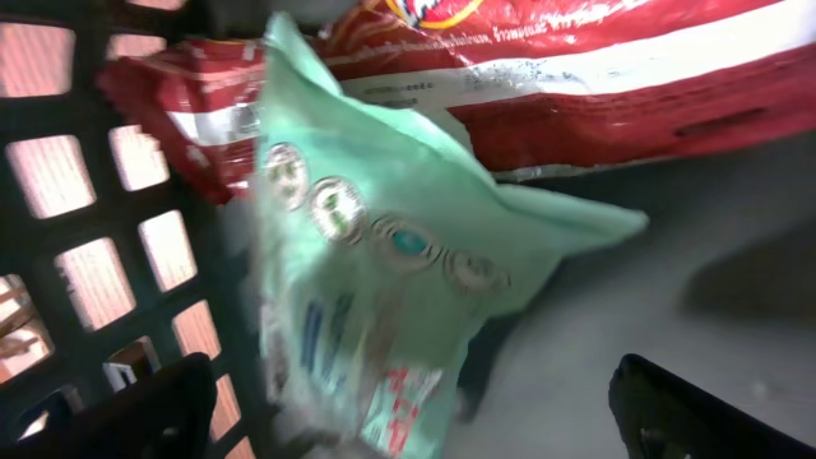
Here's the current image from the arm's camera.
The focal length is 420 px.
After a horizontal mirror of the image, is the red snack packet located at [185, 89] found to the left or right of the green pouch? Right.
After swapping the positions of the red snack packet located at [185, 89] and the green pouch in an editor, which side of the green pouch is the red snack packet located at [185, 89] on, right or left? Right.
